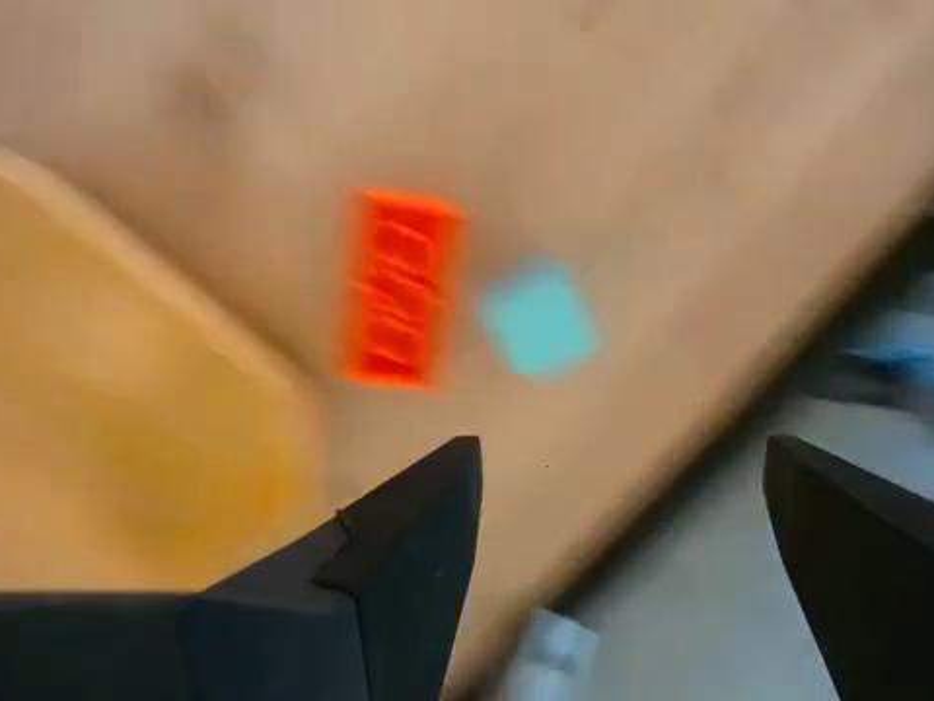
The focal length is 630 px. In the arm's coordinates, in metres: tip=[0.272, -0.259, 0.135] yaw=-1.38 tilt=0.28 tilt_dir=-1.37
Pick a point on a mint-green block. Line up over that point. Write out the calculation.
Mint-green block: pixel (539, 320)
Going straight down, the gripper lands at: (494, 305)
Offset right in the picture: about 0.014 m
Offset up in the picture: about -0.005 m
Picture right, in the arm's axes = (cos(yaw), sin(yaw)) = (cos(-1.38), sin(-1.38)) = (0.190, -0.982)
Picture up, in the arm's axes = (-sin(yaw), cos(yaw)) = (0.982, 0.190)
Move = offset right * picture right + offset up * picture up = 0.014 * (0.190, -0.982) + (-0.005) * (0.982, 0.190) = (-0.002, -0.015) m
New position = tip + move = (0.272, -0.259) + (-0.002, -0.015) = (0.270, -0.274) m
Length of the move = sqrt((-0.002)^2 + (-0.015)^2) = 0.015 m
Lined up before moving (within 0.02 m)? 0.015 < 0.02, so yes
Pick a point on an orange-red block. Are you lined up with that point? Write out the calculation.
Orange-red block: pixel (399, 287)
Going straight down, the gripper lands at: (494, 305)
Offset right in the picture: about -0.030 m
Offset up in the picture: about 0.007 m
Picture right, in the arm's axes = (cos(yaw), sin(yaw)) = (cos(-1.38), sin(-1.38)) = (0.190, -0.982)
Picture up, in the arm's axes = (-sin(yaw), cos(yaw)) = (0.982, 0.190)
Move = offset right * picture right + offset up * picture up = -0.030 * (0.190, -0.982) + 0.007 * (0.982, 0.190) = (0.001, 0.031) m
New position = tip + move = (0.272, -0.259) + (0.001, 0.031) = (0.273, -0.228) m
Length of the move = sqrt(0.001^2 + 0.031^2) = 0.031 m
Lined up (within 0.02 m)? 0.031 >= 0.02, so no
